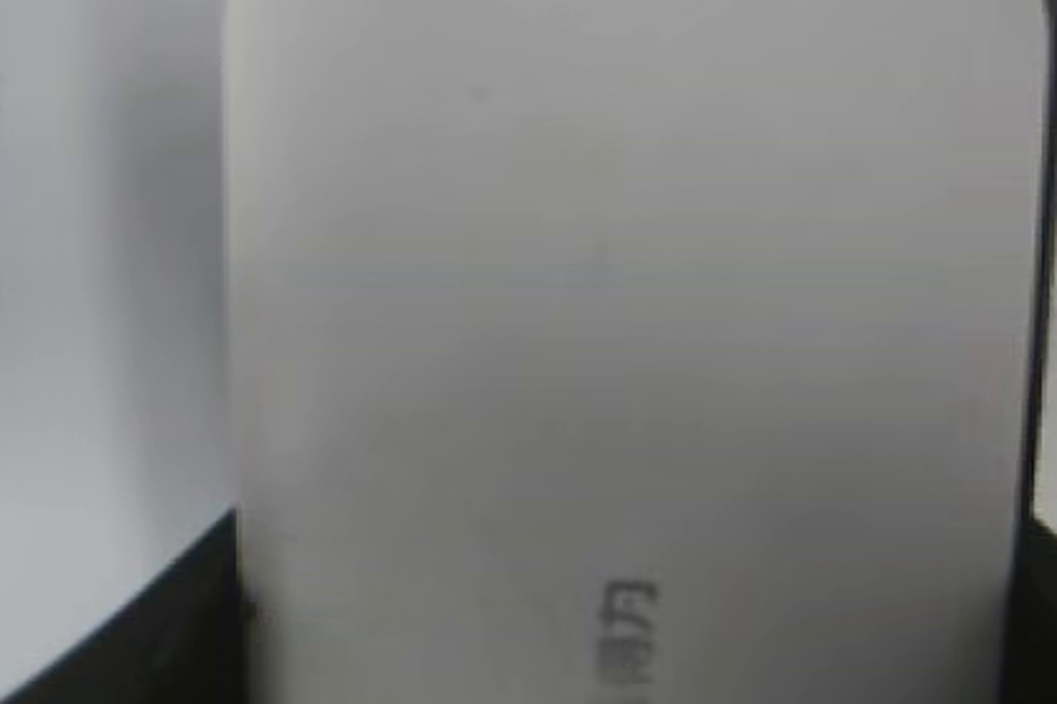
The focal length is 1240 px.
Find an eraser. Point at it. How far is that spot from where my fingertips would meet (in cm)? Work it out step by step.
Where the fingertips would meet: at (616, 573), depth ≈ 12.1 cm
Eraser: at (636, 331), depth ≈ 9.2 cm
Forward = object depth − fingertip depth = 9.2 − 12.1 = -2.9 cm
Right of the fingertips ≈ 0.2 cm
Down from the fingertips ≈ -2.4 cm
Total distance = √(forward² + right² + down²) = √((-2.9)² + 0.2² + (-2.4)²) = 3.8 cm
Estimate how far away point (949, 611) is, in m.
0.097
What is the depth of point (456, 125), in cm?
9.0
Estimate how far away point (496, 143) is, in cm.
9.0
